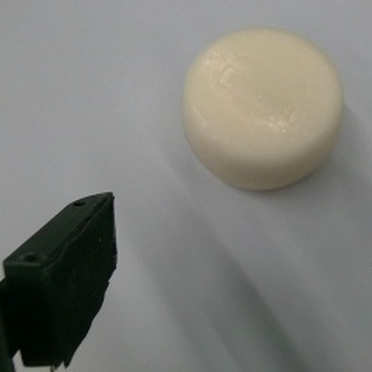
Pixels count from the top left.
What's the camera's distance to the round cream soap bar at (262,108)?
13.0 centimetres
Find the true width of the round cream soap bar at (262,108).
6.2 centimetres
